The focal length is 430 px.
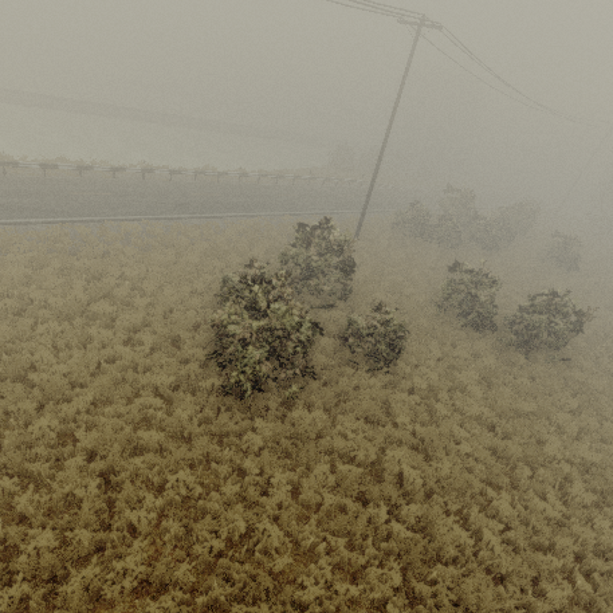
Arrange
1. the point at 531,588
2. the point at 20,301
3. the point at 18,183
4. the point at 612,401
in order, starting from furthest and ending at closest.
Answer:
the point at 18,183 → the point at 612,401 → the point at 20,301 → the point at 531,588

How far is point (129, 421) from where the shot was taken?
34.3 ft

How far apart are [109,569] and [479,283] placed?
17066mm

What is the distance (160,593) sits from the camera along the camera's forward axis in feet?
23.4

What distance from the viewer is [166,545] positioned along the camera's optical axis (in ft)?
25.9

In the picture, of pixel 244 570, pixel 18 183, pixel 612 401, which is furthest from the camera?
pixel 18 183

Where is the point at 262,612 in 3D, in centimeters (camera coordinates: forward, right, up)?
(661, -71, -495)

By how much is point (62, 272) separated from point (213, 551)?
1283 cm

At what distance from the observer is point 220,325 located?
11.5 meters

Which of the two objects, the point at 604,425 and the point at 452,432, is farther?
the point at 604,425

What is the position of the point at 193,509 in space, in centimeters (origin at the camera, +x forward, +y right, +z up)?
(874, -235, -425)

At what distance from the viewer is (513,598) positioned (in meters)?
8.16

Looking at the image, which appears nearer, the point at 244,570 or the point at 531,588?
the point at 244,570

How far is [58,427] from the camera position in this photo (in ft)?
31.8

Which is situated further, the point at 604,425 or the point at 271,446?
the point at 604,425

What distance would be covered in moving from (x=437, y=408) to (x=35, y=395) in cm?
1079

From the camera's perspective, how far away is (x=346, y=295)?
18.5 m

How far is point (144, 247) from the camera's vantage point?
65.6ft

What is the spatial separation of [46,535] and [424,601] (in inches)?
274
